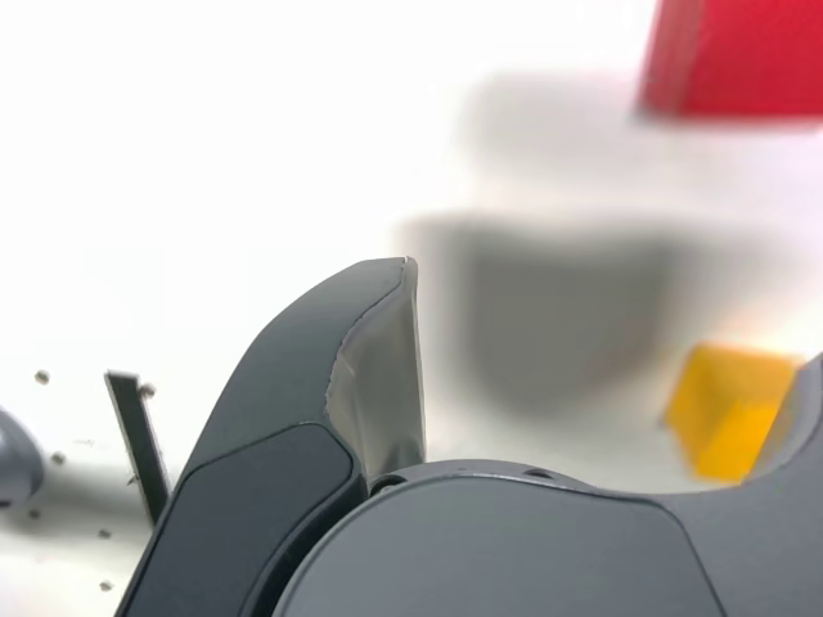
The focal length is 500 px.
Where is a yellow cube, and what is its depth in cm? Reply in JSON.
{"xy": [727, 405], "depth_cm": 18.8}
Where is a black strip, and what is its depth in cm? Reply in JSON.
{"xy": [139, 437], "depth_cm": 29.5}
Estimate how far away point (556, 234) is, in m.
0.201
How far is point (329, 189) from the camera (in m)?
0.206
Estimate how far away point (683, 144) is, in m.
0.179
